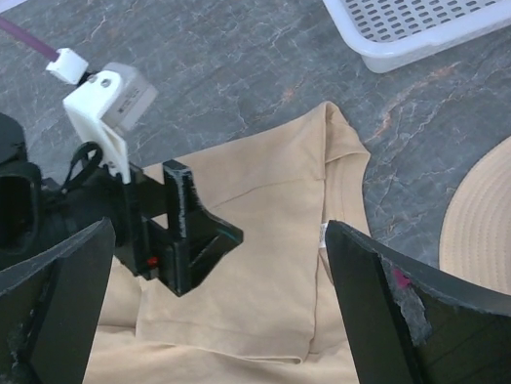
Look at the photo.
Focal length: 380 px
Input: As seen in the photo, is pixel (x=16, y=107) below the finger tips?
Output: no
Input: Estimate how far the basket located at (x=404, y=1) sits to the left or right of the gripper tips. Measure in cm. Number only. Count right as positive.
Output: 21.5
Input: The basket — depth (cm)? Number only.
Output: 44.0
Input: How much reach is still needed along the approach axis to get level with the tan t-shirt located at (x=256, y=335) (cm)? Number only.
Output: 4.7
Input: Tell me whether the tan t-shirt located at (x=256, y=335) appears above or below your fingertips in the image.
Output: below
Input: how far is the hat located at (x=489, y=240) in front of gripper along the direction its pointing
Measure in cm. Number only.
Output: 9.3
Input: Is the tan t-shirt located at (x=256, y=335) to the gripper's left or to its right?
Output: right
